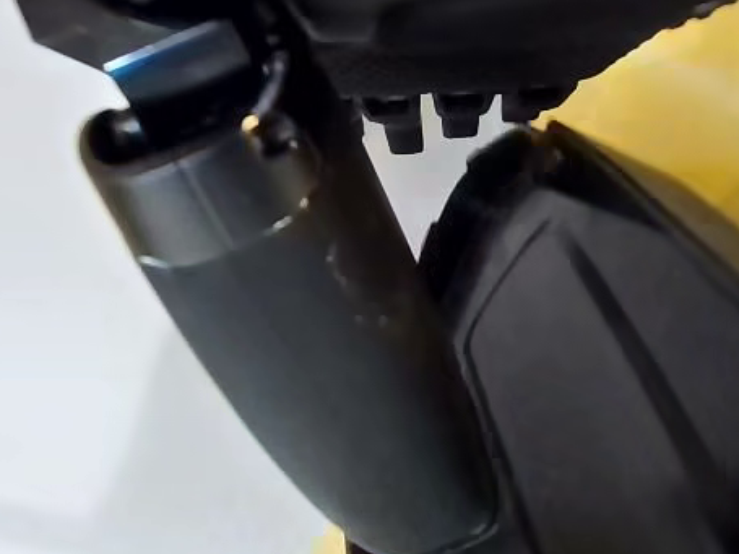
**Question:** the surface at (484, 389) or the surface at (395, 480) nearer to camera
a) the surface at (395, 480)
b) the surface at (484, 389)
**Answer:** a) the surface at (395, 480)

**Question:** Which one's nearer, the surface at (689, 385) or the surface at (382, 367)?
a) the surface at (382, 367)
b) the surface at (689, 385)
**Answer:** a) the surface at (382, 367)

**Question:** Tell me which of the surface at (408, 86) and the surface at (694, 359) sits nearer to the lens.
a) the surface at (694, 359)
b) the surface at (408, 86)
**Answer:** b) the surface at (408, 86)

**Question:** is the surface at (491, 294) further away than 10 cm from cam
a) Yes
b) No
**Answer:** a) Yes

